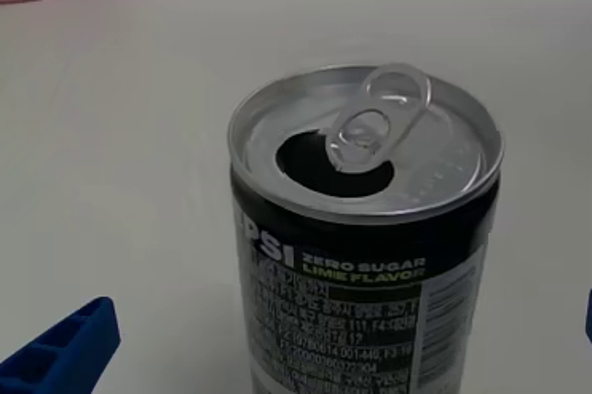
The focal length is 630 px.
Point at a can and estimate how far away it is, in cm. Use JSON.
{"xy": [364, 291], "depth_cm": 10.9}
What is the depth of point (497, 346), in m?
0.202
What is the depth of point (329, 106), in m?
0.131
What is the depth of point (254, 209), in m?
0.110
